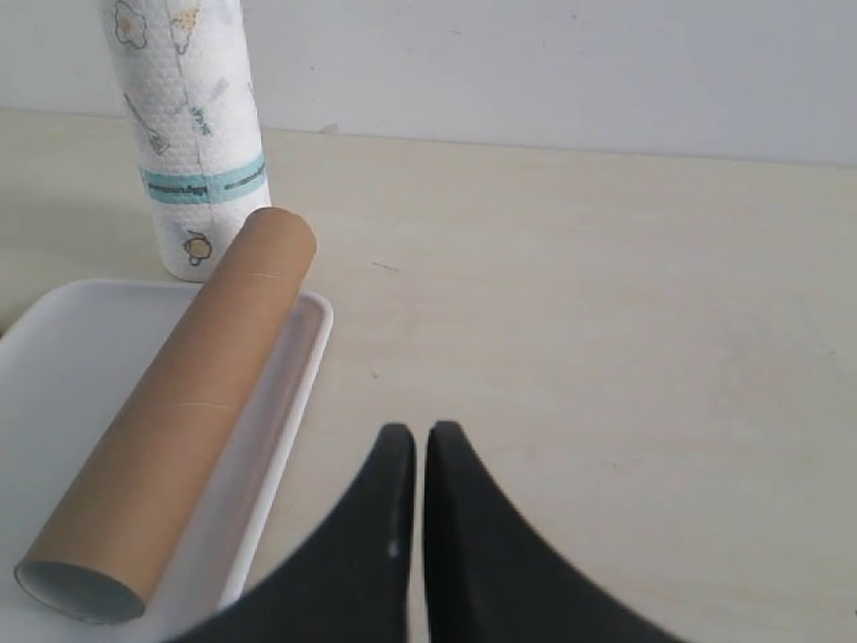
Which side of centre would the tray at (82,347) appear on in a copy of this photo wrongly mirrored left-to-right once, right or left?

right

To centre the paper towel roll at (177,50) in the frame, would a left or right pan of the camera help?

left

